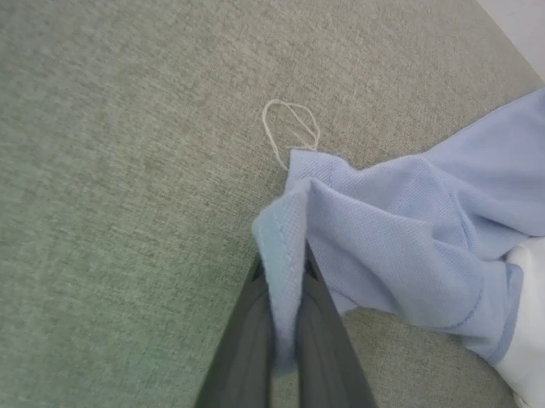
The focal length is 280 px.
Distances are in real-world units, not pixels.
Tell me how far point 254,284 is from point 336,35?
13.1 centimetres

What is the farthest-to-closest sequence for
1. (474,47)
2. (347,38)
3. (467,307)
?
(474,47) > (347,38) > (467,307)

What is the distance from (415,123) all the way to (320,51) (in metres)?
0.067

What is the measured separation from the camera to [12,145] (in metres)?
0.090

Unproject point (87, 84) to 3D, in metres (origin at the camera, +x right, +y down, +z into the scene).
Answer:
(-0.063, -0.040, 0.097)

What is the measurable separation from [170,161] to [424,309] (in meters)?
0.119

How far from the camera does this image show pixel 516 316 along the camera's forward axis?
134mm

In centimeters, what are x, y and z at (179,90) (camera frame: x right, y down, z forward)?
(-3.5, -4.3, 10.7)

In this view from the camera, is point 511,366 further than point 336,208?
Yes

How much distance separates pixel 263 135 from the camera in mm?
117

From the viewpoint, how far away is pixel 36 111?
92 mm

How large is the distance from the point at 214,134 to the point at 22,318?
0.086 m

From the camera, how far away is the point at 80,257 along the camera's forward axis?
9.5 centimetres

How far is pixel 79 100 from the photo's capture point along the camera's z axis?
0.096m

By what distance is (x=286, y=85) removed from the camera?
0.123m

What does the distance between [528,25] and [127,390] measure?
69.4 centimetres

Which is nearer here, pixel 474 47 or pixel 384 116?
pixel 384 116

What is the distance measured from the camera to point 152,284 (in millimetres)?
101

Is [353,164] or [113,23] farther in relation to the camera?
[353,164]

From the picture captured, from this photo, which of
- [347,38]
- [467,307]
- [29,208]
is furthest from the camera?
[347,38]

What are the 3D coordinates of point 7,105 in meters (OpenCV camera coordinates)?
(-0.083, -0.031, 0.089)

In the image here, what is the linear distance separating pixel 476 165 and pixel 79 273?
0.641ft

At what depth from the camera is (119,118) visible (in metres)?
0.099
